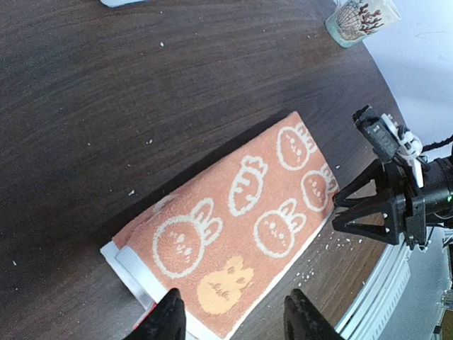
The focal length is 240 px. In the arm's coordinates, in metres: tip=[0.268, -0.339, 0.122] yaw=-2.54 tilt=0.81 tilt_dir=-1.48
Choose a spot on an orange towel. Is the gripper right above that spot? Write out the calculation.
Orange towel: pixel (221, 240)
Going straight down, the gripper lands at: (178, 270)
Error right in the image ≈ 0.037 m
Error up in the image ≈ 0.026 m
Image right, in the arm's axes = (cos(yaw), sin(yaw)) = (cos(-2.54), sin(-2.54)) = (-0.824, -0.566)
Image up, in the arm's axes = (-sin(yaw), cos(yaw)) = (0.566, -0.824)
Move = error right × image right + error up × image up = 0.037 × (-0.824, -0.566) + 0.026 × (0.566, -0.824) = (-0.016, -0.042) m
Goal = tip + move = (0.268, -0.339) + (-0.016, -0.042) = (0.252, -0.381) m
Distance to move = √((-0.016)² + (-0.042)²) = 0.045 m
Lined up (within 0.02 m)? 0.045 ≥ 0.02, so no
